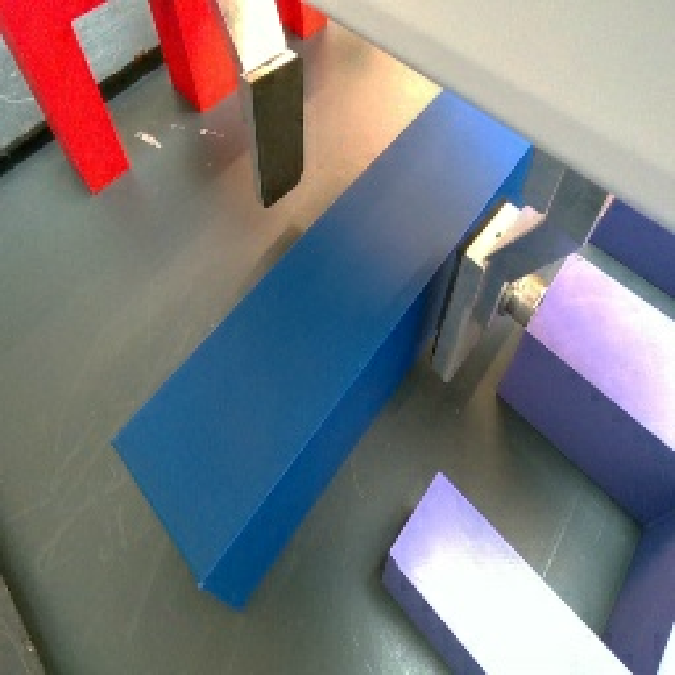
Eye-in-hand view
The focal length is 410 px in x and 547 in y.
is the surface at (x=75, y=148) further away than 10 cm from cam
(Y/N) Y
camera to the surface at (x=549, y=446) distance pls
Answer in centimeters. 13.6
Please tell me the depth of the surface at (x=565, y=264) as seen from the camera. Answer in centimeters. 12.9
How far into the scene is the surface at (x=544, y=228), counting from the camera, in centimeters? 9.7
